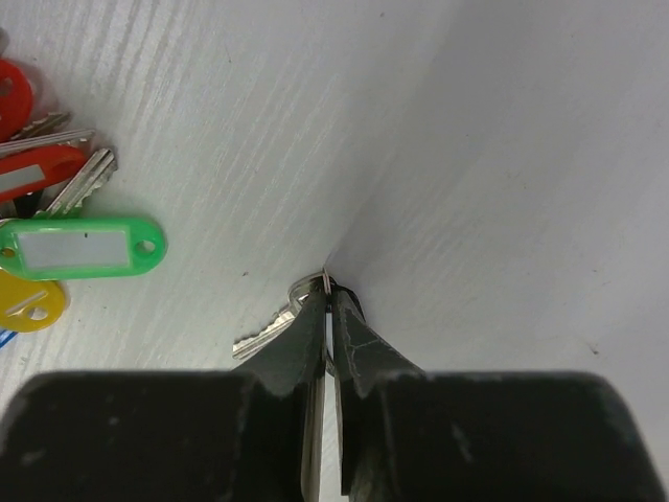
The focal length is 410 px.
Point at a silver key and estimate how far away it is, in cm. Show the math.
Position in the image: (100, 166)
Opposite edges: (53, 218), (113, 153)
Size in pixels = √((113 - 53)² + (218 - 153)²) = 88 px
Real size ≈ 2.8 cm
Depth = focal length · real size / size in pixels = 410 · 2.8 / 88 = 13.0 cm
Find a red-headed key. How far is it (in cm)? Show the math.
Position in the image: (28, 172)
Opposite edges: (33, 149), (45, 186)
Size in pixels = √((45 - 33)² + (186 - 149)²) = 39 px
Real size ≈ 1.2 cm
Depth = focal length · real size / size in pixels = 410 · 1.2 / 39 = 12.6 cm
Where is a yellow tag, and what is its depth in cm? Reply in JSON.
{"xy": [31, 305], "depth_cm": 14.0}
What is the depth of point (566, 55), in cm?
12.6
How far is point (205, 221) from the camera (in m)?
0.138
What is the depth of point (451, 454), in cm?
3.0
